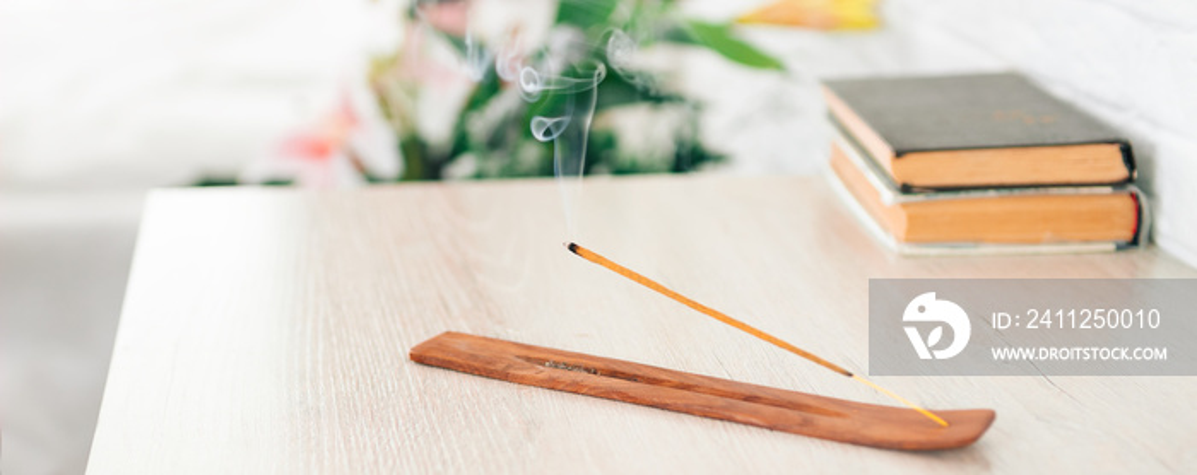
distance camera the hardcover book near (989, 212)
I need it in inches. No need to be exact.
36 inches

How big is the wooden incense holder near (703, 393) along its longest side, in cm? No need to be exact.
25 centimetres

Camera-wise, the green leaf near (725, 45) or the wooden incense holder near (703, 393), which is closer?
the wooden incense holder

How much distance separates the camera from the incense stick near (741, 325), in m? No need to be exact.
0.75 metres

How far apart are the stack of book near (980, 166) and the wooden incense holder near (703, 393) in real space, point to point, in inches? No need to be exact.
10 inches

